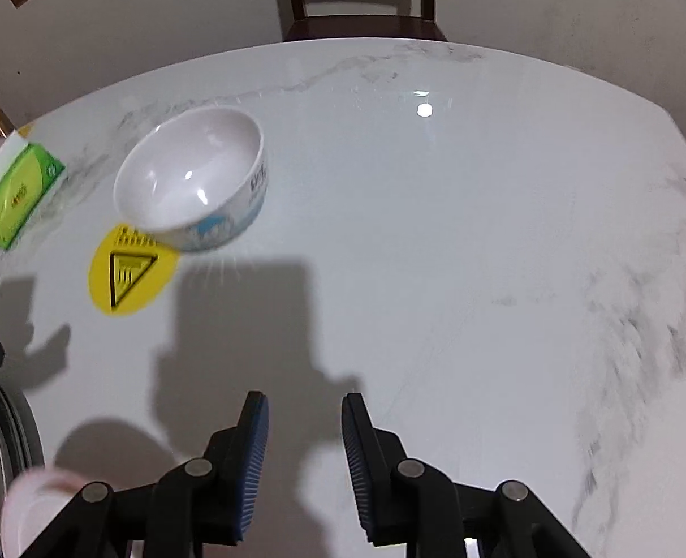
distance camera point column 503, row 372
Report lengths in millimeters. 197 millimeters
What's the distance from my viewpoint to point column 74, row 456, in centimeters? 18.2 centimeters
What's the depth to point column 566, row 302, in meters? 0.212 meters
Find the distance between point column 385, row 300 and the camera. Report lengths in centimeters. 22.1 centimeters
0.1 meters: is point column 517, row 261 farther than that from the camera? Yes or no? Yes
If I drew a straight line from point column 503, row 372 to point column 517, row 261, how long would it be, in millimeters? 80 millimeters
